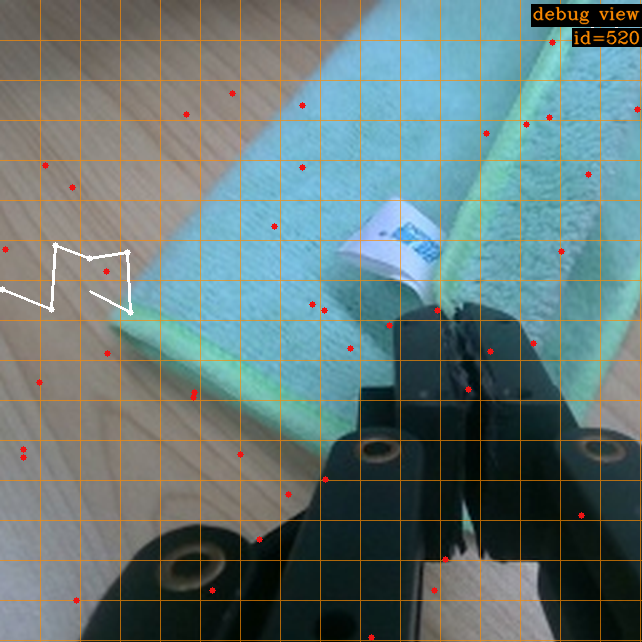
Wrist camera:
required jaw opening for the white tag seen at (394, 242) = 0.021 m.
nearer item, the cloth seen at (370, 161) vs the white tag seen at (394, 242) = The white tag.
